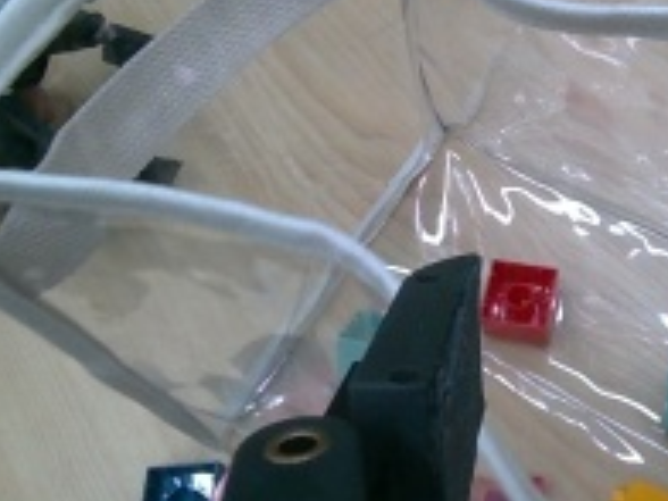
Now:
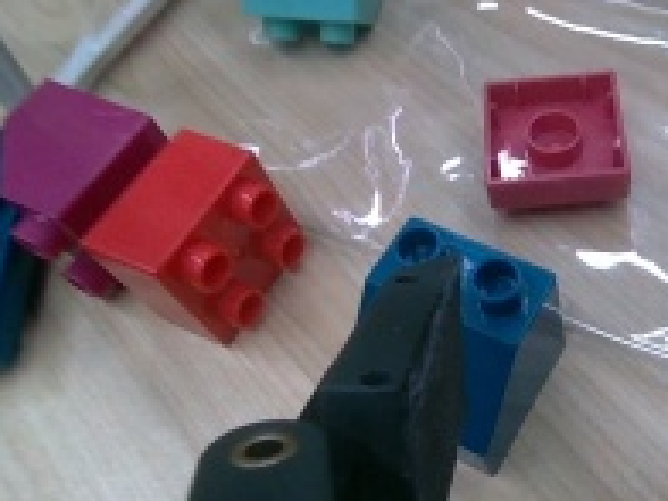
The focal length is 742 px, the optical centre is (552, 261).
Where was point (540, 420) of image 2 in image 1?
out of view
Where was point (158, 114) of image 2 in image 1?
hidden
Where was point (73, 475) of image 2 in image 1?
out of view
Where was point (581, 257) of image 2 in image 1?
out of view
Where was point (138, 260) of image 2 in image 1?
out of view
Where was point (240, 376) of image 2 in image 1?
out of view
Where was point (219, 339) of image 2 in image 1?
out of view
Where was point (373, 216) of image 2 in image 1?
out of view
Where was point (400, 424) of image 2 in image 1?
on the gripper
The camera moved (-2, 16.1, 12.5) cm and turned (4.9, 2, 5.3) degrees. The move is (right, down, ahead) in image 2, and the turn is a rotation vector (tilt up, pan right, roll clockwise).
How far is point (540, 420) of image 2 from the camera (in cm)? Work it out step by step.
Match in image 1: out of view, so can't triangulate
Depth ~ 14.8 cm
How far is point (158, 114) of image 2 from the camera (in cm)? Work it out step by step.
Match in image 1: hidden, so can't triangulate
Depth ~ 19.8 cm
